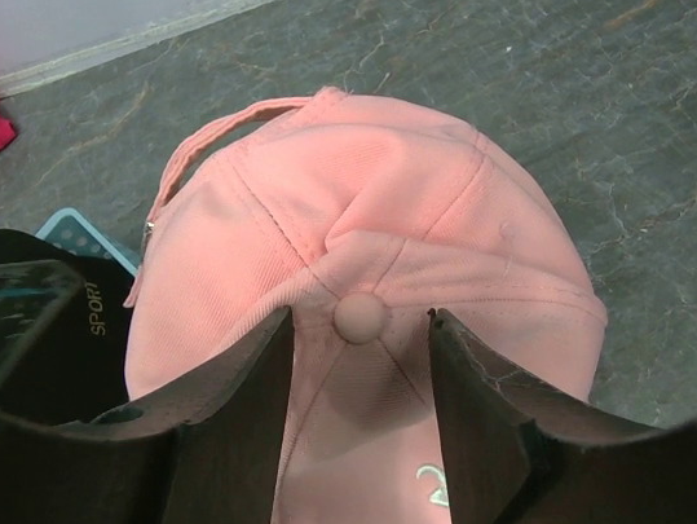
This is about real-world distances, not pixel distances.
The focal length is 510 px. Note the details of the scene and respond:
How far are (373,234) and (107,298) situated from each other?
288 millimetres

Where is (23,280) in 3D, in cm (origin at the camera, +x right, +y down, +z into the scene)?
(-10.6, 0.6, 16.8)

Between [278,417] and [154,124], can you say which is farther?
[154,124]

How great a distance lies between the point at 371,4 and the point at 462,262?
1.461 feet

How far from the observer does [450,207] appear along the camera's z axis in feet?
0.526

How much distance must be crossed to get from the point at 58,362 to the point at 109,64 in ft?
1.434

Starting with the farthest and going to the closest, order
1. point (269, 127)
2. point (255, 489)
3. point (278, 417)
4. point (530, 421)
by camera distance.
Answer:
point (269, 127), point (278, 417), point (255, 489), point (530, 421)

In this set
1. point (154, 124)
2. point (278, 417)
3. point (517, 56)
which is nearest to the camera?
point (278, 417)

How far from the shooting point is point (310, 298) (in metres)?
0.149

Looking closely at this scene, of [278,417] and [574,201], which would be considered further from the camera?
[574,201]

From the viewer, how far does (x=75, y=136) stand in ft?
1.962

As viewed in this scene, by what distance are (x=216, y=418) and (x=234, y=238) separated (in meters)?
0.099

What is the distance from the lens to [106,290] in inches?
14.77

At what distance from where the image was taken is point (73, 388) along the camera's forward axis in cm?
33.1

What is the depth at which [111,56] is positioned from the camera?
623 millimetres

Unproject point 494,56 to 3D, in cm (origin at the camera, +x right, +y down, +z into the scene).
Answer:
(12.9, -18.2, 44.3)

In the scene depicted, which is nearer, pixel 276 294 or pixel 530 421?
pixel 530 421

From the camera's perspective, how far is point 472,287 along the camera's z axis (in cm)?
15.3

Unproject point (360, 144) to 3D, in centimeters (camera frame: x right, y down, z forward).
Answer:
(0.4, -3.8, 16.5)

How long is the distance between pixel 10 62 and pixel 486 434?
0.778 meters

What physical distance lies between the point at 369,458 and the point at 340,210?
0.077m

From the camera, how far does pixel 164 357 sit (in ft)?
0.561

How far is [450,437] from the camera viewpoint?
109 mm
